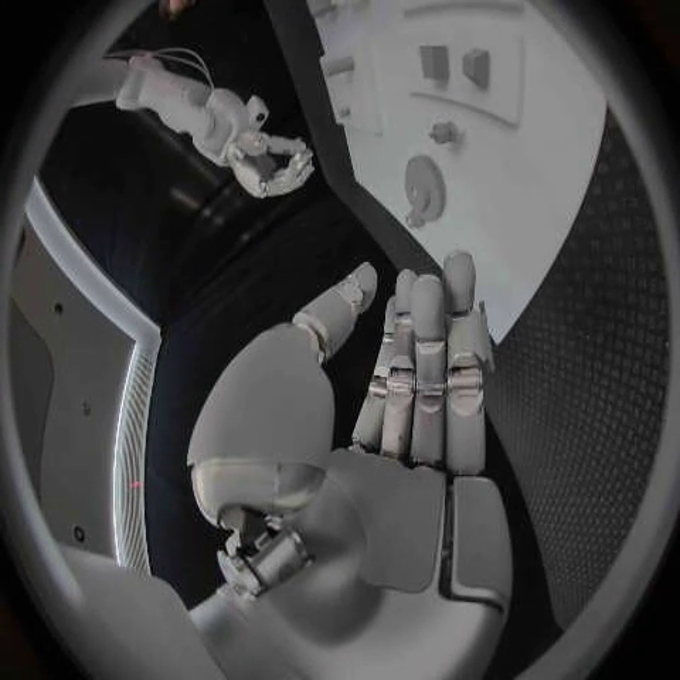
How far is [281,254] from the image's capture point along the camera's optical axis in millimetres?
1150

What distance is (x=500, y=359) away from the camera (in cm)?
18.2

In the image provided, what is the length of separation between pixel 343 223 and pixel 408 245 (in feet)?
3.018

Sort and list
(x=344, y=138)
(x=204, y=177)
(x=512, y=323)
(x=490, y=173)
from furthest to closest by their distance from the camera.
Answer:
(x=204, y=177) → (x=344, y=138) → (x=512, y=323) → (x=490, y=173)

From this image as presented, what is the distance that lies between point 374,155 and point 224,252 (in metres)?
1.367

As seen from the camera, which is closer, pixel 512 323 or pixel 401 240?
pixel 512 323

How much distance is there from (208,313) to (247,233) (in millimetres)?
529

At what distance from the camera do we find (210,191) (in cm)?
88.3

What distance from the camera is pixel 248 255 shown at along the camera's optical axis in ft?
4.176

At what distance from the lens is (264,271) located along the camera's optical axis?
3.716ft

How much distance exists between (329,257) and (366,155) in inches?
29.35

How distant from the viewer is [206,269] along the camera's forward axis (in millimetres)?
1234

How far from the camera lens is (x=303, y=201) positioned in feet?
3.958

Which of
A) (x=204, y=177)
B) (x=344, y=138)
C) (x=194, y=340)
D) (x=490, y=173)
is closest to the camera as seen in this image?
(x=490, y=173)

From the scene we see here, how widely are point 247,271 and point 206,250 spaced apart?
36.7cm

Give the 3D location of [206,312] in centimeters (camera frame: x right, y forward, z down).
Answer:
(-97.4, 117.0, -16.2)

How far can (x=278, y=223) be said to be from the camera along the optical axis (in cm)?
124.4

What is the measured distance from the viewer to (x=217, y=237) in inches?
43.75

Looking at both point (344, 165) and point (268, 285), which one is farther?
point (268, 285)

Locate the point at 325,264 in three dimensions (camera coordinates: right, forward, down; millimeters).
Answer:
(-94, 999, -328)

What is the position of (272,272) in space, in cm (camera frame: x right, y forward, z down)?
(-42.3, 109.7, -33.0)

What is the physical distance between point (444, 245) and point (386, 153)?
137 mm

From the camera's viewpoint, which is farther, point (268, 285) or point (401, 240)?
point (268, 285)
